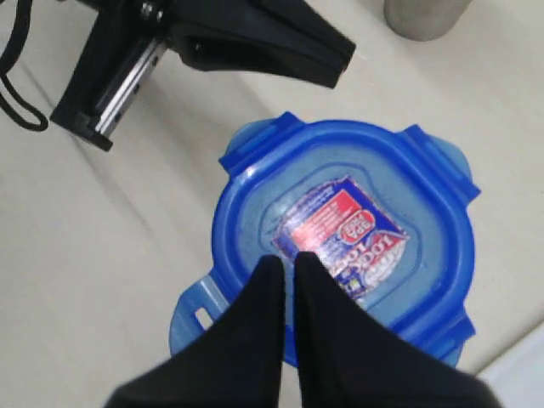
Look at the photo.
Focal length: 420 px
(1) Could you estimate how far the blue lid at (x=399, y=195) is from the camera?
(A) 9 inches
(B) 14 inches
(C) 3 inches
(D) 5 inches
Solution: (D) 5 inches
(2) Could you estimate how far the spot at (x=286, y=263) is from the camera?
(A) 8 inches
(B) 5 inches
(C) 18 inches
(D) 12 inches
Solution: (B) 5 inches
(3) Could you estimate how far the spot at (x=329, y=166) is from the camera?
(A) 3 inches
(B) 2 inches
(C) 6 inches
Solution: (C) 6 inches
